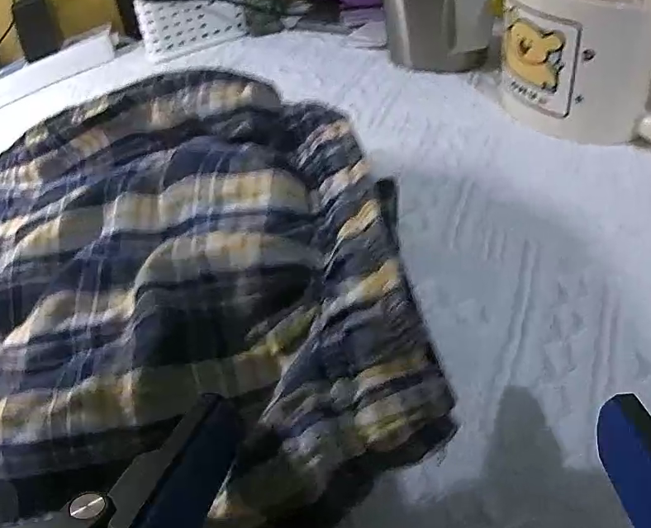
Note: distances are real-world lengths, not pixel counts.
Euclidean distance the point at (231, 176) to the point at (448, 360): 0.10 metres
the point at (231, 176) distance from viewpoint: 0.18 metres
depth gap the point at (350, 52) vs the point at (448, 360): 0.20 metres
